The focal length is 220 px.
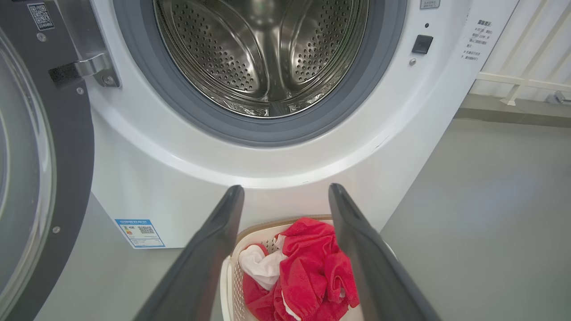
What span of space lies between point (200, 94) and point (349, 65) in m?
0.237

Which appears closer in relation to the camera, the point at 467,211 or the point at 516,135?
the point at 467,211

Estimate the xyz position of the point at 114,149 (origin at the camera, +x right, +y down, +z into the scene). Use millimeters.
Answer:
(-247, -6, 311)

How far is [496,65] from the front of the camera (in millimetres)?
1100

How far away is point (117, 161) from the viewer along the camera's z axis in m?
0.324

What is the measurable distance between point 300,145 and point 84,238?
0.561 meters

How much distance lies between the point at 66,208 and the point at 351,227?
300 millimetres

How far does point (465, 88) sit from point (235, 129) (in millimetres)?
346

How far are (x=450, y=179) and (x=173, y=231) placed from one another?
0.895 meters

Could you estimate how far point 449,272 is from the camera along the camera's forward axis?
511 mm

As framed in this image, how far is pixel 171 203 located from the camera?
39.2 cm

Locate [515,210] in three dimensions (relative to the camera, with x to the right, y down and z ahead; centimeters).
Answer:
(75.5, 18.8, 68.1)

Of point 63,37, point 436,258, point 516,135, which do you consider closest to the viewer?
point 63,37

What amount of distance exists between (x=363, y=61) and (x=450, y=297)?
0.543 metres

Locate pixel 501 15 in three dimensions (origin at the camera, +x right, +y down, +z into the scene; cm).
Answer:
(26.5, -16.9, 25.1)

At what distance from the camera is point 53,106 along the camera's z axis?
0.198 meters

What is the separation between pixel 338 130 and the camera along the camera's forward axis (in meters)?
0.357

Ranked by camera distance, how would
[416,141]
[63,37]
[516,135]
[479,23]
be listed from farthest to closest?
1. [516,135]
2. [416,141]
3. [479,23]
4. [63,37]

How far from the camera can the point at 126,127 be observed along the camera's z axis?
30.3cm

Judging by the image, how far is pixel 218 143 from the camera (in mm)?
348

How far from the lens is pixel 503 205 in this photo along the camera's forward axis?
2.277ft

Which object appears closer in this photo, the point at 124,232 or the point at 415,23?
the point at 415,23

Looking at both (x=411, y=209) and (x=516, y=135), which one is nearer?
(x=411, y=209)
